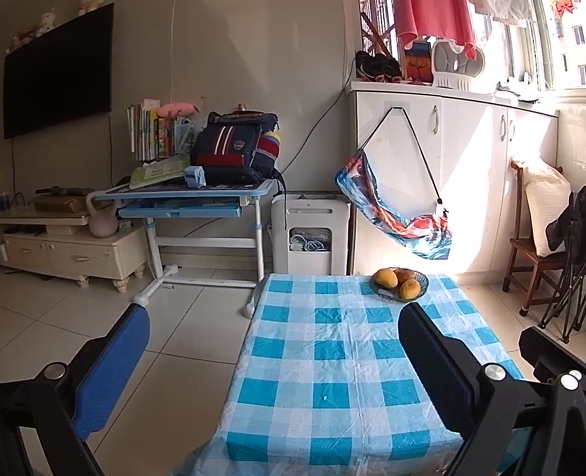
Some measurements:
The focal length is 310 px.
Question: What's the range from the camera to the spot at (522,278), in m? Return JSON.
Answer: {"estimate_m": 1.356}

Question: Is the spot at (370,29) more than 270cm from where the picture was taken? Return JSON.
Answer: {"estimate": false}

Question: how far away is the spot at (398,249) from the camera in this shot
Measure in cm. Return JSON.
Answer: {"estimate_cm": 143.1}

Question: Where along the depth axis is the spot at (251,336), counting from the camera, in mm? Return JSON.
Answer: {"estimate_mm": 569}

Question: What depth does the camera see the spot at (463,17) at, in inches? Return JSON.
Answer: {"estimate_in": 38.8}

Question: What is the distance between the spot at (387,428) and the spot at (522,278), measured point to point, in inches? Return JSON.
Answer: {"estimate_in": 59.6}

